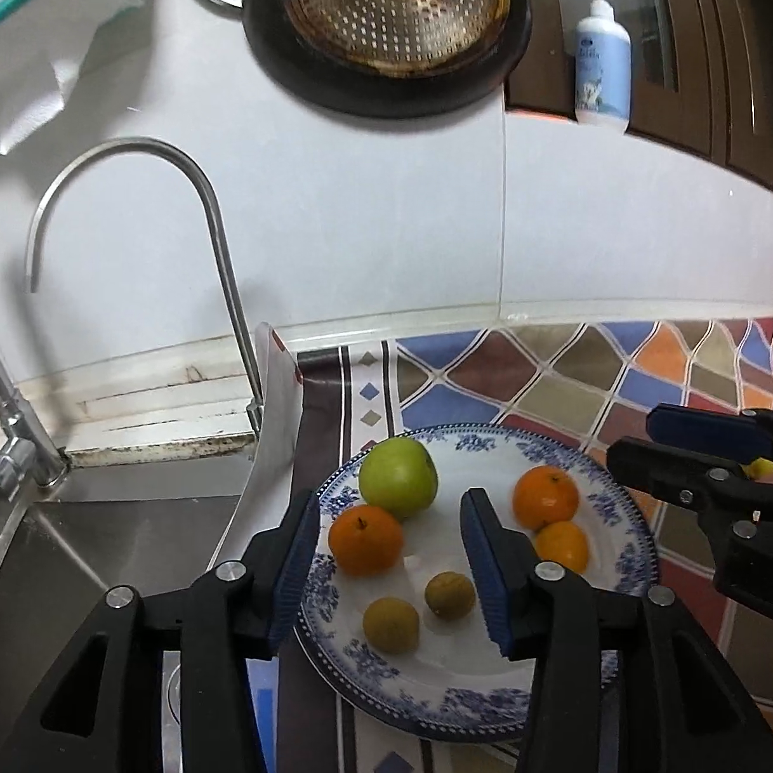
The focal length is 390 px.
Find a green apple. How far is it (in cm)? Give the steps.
Pixel: (399, 473)
Edge pixels: (379, 443), (414, 513)
Span in pixels = √((414 − 379)² + (513 − 443)²) = 78 px
True span ≈ 4.6 cm
Depth = focal length × true span / span in pixels = 390 × 4.6 / 78 = 23.0 cm
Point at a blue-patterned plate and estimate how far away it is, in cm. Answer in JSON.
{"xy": [452, 690], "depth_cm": 14.3}
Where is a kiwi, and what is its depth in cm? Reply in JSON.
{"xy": [388, 619], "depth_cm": 16.4}
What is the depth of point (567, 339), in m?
0.357
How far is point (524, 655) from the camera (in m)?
0.064
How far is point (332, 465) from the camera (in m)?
0.283
